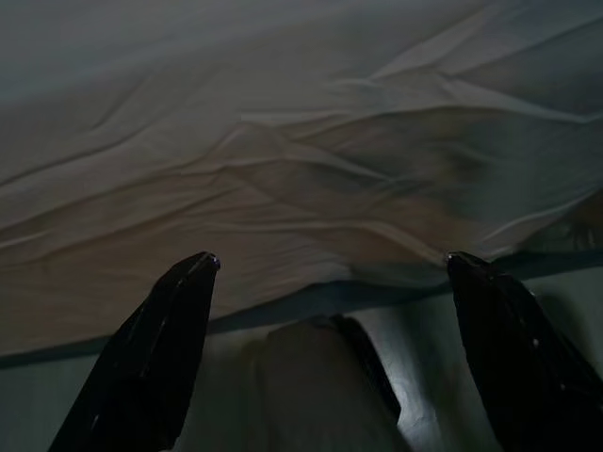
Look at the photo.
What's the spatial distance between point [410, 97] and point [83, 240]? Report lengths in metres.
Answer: Around 0.168 metres.
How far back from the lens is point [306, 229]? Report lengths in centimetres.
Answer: The depth is 21.8 centimetres.
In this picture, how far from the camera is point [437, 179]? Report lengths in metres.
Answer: 0.184 metres or so.
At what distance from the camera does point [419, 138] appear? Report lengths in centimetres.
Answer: About 15.9 centimetres.
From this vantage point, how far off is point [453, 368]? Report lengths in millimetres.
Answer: The depth is 472 millimetres.
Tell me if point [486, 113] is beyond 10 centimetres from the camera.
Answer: Yes
